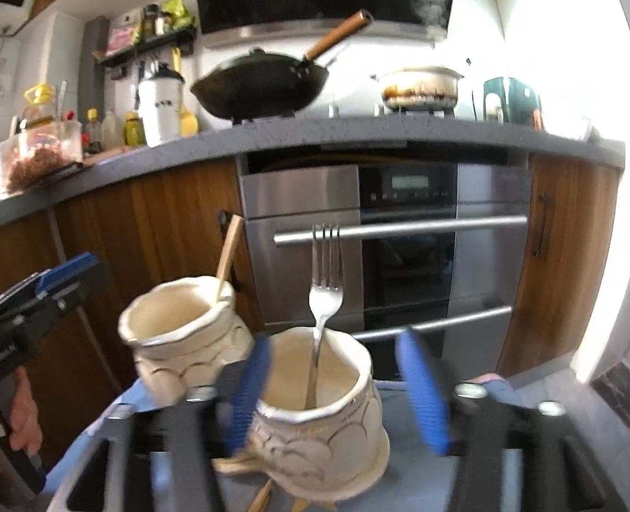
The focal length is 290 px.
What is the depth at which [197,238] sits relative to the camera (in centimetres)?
50.1

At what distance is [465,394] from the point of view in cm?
6.9

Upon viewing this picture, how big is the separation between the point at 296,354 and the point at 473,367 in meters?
0.674

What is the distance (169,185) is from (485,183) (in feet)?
1.950

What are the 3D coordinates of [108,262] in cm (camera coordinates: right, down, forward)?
(-43.9, 1.0, 50.5)

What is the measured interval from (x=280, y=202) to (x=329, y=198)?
84 mm

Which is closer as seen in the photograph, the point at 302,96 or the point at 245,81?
the point at 245,81

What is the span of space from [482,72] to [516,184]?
0.766 metres

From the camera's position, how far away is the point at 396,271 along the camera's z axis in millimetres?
545

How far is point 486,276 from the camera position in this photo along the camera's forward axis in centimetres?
55.8

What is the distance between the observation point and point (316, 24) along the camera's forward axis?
0.781 metres

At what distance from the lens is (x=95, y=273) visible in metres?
0.137

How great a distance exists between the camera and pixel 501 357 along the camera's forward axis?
0.656m

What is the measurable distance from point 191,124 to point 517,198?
101.0cm

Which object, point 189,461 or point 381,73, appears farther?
point 381,73

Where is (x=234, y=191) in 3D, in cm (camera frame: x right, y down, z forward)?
(-13.9, -11.0, 47.7)

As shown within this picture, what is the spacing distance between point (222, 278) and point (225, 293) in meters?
0.019

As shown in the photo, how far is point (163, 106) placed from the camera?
407 mm

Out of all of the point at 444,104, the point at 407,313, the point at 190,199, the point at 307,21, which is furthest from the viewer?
the point at 307,21

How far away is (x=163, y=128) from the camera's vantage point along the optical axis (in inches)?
16.68

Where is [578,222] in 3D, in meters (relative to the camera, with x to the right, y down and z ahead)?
(0.686, -0.097, 0.525)

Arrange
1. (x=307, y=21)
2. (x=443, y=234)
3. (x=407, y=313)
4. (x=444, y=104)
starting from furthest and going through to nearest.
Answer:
1. (x=307, y=21)
2. (x=444, y=104)
3. (x=407, y=313)
4. (x=443, y=234)
